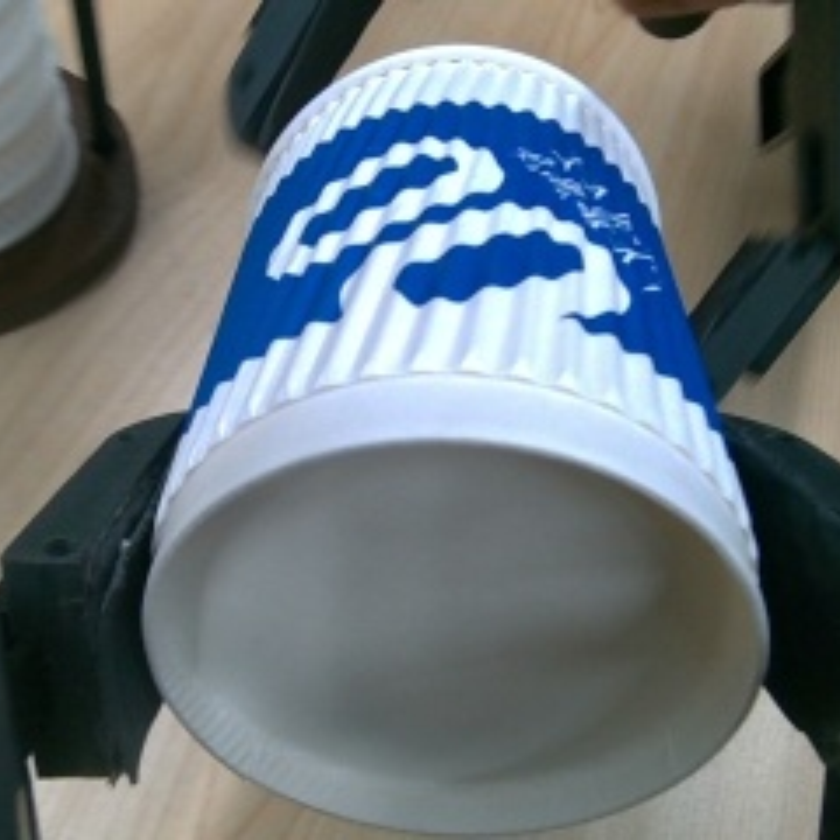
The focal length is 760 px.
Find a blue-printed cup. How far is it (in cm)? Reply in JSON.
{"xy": [453, 617], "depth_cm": 7.1}
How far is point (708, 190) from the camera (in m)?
0.276
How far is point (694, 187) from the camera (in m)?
0.276
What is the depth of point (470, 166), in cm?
8.1
